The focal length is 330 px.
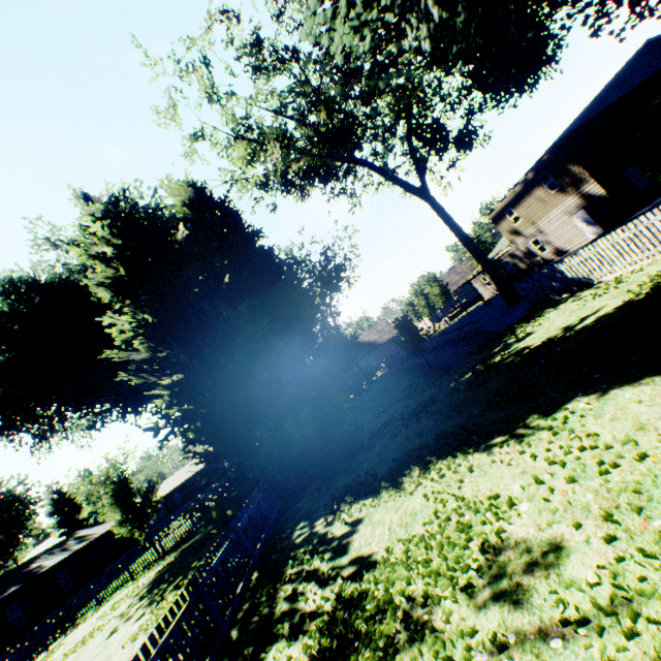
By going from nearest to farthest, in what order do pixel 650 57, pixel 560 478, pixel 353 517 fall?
pixel 560 478 < pixel 353 517 < pixel 650 57

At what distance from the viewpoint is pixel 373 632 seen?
3.86 metres

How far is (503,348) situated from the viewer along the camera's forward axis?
12250 mm

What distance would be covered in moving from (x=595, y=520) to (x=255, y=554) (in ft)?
26.0

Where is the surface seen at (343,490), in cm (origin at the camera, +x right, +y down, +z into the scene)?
(37, 463, 959)

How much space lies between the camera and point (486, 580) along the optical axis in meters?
3.50

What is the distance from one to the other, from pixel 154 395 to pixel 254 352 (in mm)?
3951

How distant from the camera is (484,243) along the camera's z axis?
160 ft

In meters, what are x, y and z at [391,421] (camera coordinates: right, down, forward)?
(2.49, 3.70, 13.38)

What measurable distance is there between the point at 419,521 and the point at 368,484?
3185 mm

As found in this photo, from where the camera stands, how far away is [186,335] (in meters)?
13.6

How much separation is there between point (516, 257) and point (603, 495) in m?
34.1

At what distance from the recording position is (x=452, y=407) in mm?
9812

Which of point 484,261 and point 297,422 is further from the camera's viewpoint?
point 484,261

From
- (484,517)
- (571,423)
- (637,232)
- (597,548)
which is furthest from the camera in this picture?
(637,232)

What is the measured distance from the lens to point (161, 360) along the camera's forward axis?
42.7 ft

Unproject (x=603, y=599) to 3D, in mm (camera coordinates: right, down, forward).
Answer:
(2160, 2127, 2613)

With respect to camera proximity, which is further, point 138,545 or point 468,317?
point 138,545

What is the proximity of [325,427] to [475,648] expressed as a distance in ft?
32.5

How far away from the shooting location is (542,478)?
437 centimetres

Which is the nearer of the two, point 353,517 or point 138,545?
point 353,517

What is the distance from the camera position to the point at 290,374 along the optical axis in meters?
25.2

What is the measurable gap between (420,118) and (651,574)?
2874 cm
